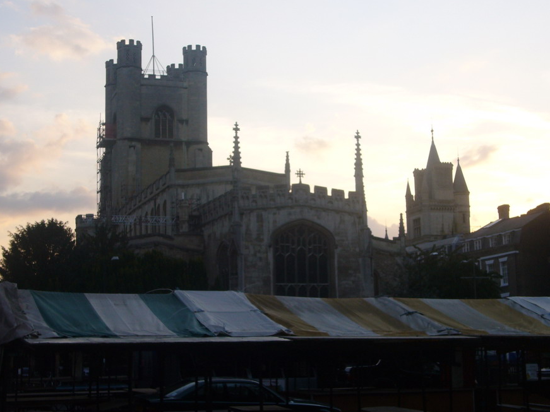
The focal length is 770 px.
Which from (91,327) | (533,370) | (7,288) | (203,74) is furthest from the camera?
(203,74)

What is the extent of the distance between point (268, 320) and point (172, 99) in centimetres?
5376

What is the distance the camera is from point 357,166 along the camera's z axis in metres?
41.5

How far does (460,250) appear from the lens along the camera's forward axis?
6446 cm

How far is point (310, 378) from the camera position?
2367 centimetres

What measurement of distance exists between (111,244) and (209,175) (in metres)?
10.2

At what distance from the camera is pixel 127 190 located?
63630 millimetres

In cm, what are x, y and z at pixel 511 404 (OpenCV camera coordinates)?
(607, 510, 1960)

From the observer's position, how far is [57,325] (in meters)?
12.1

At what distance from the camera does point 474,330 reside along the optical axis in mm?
16147

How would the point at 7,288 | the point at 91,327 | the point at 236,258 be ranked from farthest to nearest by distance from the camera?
the point at 236,258 → the point at 91,327 → the point at 7,288

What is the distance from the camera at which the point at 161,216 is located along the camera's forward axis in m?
53.8

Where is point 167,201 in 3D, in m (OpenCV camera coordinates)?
(-7.38, -0.30, 52.41)

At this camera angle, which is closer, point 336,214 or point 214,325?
point 214,325

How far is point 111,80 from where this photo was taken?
238 feet

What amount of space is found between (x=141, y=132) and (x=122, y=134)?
60.8 inches

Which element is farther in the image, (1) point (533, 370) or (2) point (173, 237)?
(2) point (173, 237)

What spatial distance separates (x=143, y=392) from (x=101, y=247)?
29122mm

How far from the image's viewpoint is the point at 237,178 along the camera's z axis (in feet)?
129

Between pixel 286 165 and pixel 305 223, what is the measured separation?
11.3 metres

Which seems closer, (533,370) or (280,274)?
(533,370)

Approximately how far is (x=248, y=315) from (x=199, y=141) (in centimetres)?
5127

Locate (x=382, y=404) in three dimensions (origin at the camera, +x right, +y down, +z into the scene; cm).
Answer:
(251, 462, 1771)
